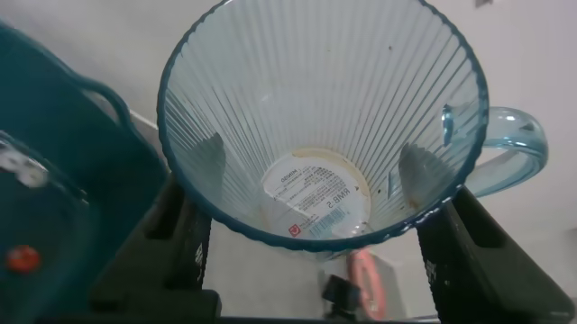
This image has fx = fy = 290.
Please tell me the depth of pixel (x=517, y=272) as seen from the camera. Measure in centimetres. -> 6.9 centimetres
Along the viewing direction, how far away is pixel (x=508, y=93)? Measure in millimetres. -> 431 millimetres
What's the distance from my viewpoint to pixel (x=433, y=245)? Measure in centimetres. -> 9.3 centimetres
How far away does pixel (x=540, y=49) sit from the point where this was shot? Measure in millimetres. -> 373 millimetres
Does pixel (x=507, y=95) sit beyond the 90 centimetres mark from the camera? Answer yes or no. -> no
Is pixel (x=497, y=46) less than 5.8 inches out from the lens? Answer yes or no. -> no
